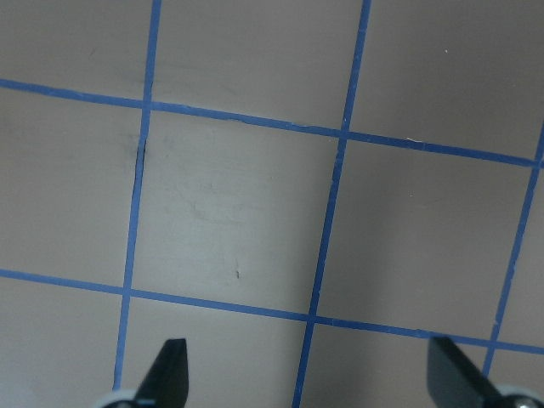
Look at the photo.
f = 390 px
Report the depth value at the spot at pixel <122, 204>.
49.0 cm

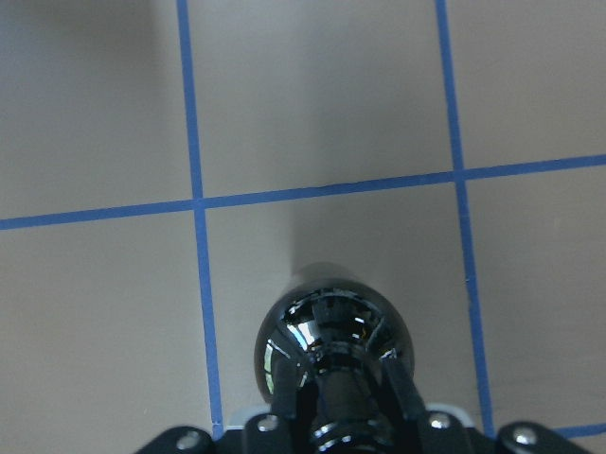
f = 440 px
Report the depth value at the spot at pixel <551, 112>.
41.3 cm

